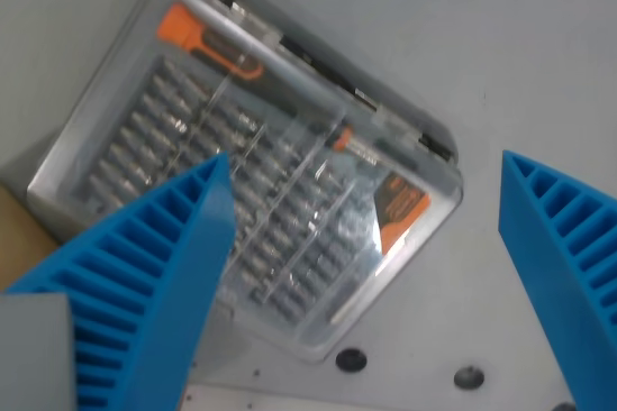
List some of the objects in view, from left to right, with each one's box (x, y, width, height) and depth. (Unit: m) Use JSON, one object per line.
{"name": "brown cardboard box", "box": [0, 186, 57, 105], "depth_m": 0.332}
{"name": "metal screwdriver bit", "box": [89, 174, 36, 36], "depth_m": 0.327}
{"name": "metal screwdriver bit", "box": [98, 159, 42, 40], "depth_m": 0.324}
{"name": "metal screwdriver bit", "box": [109, 143, 45, 43], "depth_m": 0.321}
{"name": "metal screwdriver bit", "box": [119, 127, 45, 41], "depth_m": 0.318}
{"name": "metal screwdriver bit", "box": [130, 111, 46, 41], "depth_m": 0.315}
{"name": "metal screwdriver bit", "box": [142, 93, 46, 42], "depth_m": 0.312}
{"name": "metal screwdriver bit", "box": [152, 75, 42, 45], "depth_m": 0.309}
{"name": "orange black screwdriver handle", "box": [156, 3, 108, 78], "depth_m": 0.295}
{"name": "metal screwdriver bit", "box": [165, 62, 46, 41], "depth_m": 0.305}
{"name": "metal screwdriver bit", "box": [192, 130, 31, 26], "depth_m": 0.316}
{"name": "metal screwdriver bit", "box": [205, 113, 47, 40], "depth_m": 0.317}
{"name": "metal screwdriver bit", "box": [216, 99, 46, 35], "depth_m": 0.312}
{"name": "metal screwdriver bit", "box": [234, 201, 22, 26], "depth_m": 0.332}
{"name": "metal screwdriver bit", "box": [256, 239, 27, 23], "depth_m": 0.339}
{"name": "metal screwdriver bit", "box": [287, 274, 29, 34], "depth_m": 0.348}
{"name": "metal screwdriver bit", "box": [293, 261, 35, 34], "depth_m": 0.344}

